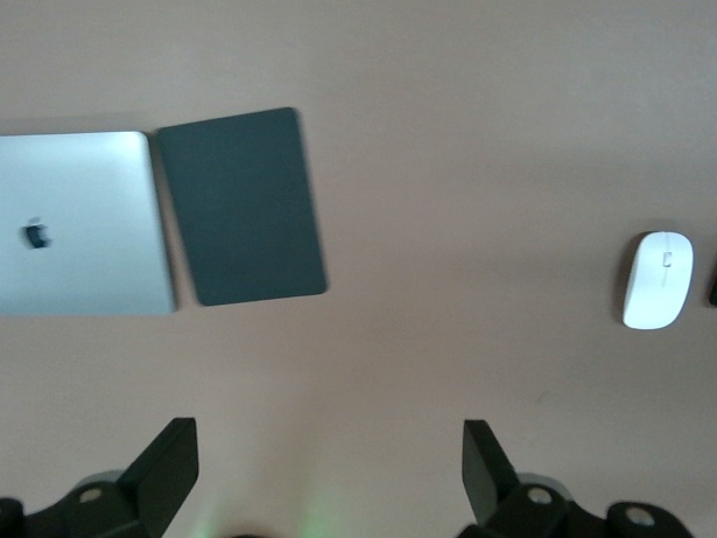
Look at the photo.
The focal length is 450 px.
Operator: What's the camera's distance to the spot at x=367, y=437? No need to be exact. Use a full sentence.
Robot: In this image, the depth of the spot at x=367, y=437 is roughly 59 cm.
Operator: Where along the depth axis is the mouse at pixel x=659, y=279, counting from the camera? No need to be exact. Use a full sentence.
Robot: The mouse at pixel x=659, y=279 appears at a camera distance of 48 cm.
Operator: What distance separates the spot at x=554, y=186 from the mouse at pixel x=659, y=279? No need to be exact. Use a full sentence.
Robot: The distance separating the spot at x=554, y=186 and the mouse at pixel x=659, y=279 is roughly 15 cm.
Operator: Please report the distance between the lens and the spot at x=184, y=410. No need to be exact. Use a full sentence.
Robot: From where the picture was taken, the spot at x=184, y=410 is about 59 cm away.
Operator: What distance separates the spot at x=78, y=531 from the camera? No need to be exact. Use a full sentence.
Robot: The picture puts the spot at x=78, y=531 at a depth of 9 cm.
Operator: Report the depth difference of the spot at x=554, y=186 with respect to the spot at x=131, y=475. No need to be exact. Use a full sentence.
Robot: The depth gap between the spot at x=131, y=475 and the farther spot at x=554, y=186 is 36 cm.
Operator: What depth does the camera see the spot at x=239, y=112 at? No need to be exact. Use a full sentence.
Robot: Judging by eye, the spot at x=239, y=112 is 47 cm from the camera.
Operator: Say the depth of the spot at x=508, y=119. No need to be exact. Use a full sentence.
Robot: Judging by eye, the spot at x=508, y=119 is 46 cm from the camera.
